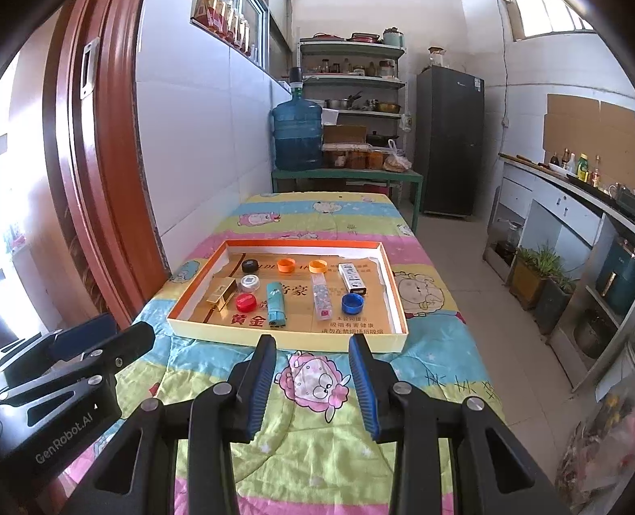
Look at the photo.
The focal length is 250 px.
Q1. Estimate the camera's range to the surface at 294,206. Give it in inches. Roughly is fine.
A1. 29 in

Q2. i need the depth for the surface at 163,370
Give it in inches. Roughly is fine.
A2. 9 in

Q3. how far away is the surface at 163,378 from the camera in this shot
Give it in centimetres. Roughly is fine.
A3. 23 cm

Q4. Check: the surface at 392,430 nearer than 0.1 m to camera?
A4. yes

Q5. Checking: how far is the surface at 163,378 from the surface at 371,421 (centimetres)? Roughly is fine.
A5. 27 cm

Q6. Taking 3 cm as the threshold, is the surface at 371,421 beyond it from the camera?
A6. yes

